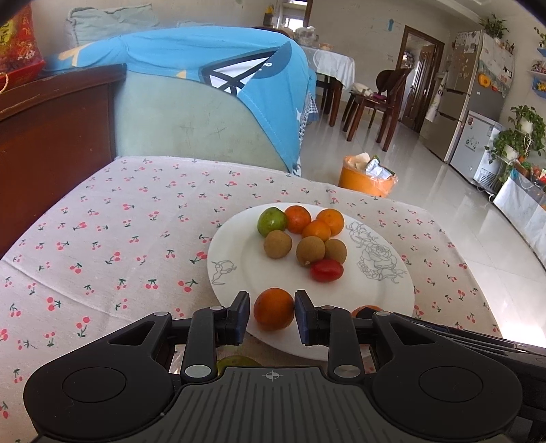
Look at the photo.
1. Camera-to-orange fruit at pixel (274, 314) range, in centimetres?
14.1 cm.
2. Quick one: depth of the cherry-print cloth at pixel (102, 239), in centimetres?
22.7 cm.
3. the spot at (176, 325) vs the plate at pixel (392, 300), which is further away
The plate at pixel (392, 300).
